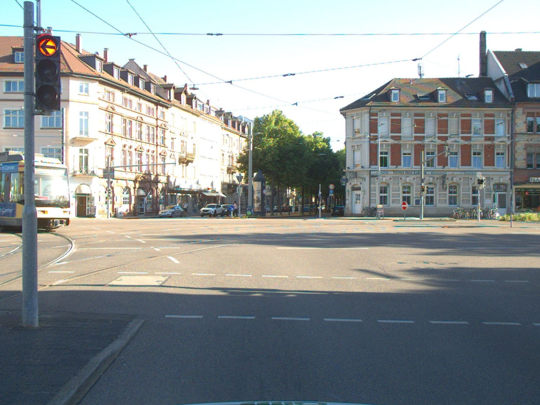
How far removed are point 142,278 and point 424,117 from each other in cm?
5304

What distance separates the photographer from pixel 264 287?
9403mm

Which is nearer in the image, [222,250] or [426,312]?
[426,312]

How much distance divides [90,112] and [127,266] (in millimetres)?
49948

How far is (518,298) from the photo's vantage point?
897 centimetres

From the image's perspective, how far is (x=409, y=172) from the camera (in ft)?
191

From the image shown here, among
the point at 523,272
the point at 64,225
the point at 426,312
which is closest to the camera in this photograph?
the point at 426,312

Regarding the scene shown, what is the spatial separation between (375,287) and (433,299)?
127 cm

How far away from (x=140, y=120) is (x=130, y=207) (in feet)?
34.5

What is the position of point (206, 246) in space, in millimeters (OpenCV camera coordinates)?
(-1969, 1288, 16699)

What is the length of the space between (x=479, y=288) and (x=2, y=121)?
57026 mm

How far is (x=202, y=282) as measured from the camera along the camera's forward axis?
9.67 metres

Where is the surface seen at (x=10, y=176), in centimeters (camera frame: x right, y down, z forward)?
(-1140, -109, 2364)

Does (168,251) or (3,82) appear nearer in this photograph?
(168,251)

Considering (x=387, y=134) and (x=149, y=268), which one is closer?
(x=149, y=268)

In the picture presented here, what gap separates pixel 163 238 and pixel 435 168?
144 ft

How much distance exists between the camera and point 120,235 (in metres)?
22.4

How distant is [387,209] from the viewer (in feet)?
191

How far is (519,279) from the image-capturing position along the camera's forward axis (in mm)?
11111

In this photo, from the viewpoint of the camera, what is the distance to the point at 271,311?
7.42m

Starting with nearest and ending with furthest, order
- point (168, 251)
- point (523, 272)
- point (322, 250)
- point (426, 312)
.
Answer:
point (426, 312)
point (523, 272)
point (168, 251)
point (322, 250)

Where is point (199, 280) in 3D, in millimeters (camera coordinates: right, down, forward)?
(-1280, 1343, 9847)

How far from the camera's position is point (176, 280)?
31.6 feet
